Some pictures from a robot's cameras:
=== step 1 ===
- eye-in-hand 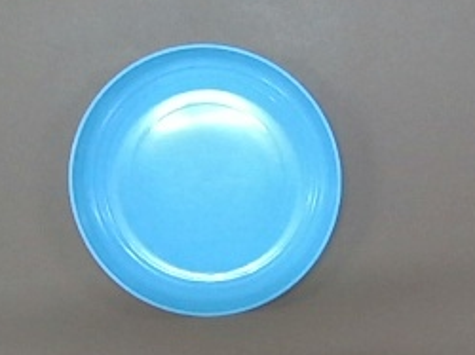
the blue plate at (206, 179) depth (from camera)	21.8 in.
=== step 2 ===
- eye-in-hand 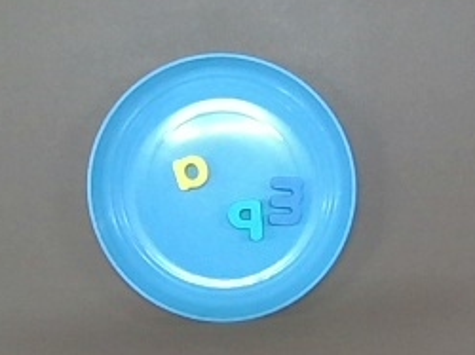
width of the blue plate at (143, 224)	7.8 in.
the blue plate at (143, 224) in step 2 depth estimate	22.1 in.
